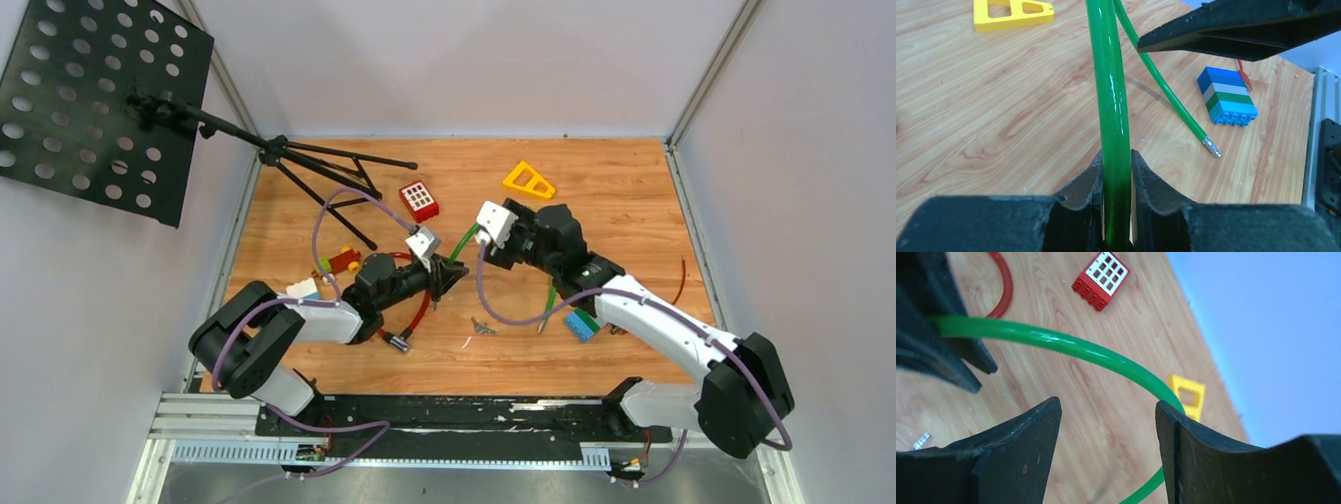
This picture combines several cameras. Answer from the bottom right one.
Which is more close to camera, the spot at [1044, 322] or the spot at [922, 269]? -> spot at [922, 269]
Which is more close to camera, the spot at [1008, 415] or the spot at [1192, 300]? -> spot at [1008, 415]
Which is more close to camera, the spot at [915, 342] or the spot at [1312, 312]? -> spot at [915, 342]
